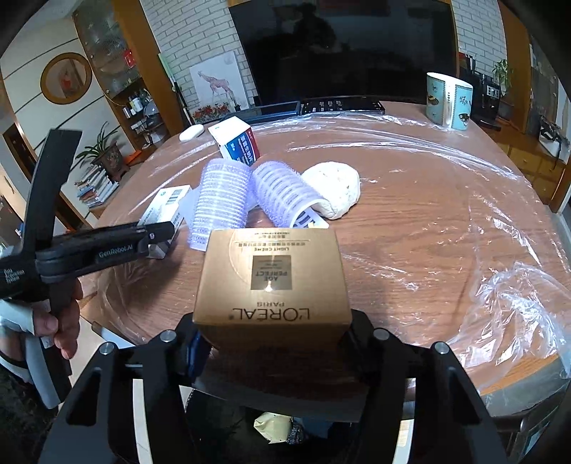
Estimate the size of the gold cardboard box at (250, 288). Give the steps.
Actual size: about 5.5 cm
Opposite edges: (198, 288), (346, 288)
Apparent size = 346 - 198 = 148 px
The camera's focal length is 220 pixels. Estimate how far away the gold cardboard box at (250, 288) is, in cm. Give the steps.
Distance from the camera = focal length * actual size / apparent size = 220 * 5.5 / 148 = 8.2 cm
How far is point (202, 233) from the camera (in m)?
0.15
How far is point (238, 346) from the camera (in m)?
0.09
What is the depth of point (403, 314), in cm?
11.4
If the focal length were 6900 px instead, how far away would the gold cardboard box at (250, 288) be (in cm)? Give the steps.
Distance from the camera = focal length * actual size / apparent size = 6900 * 5.5 / 148 = 256.4 cm
